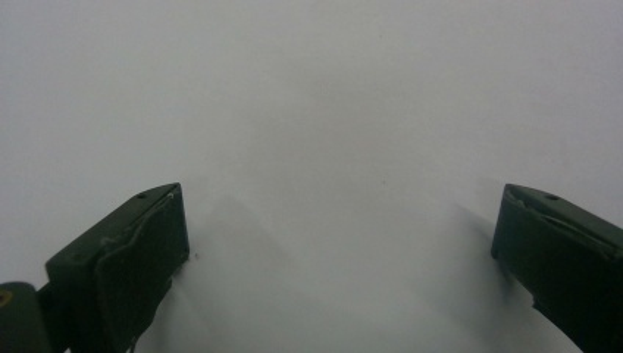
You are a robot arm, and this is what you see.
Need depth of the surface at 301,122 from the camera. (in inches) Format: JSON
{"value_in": 5.2}
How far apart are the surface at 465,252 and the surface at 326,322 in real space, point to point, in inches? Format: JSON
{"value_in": 2.2}
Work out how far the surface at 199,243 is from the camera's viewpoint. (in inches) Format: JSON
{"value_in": 4.5}
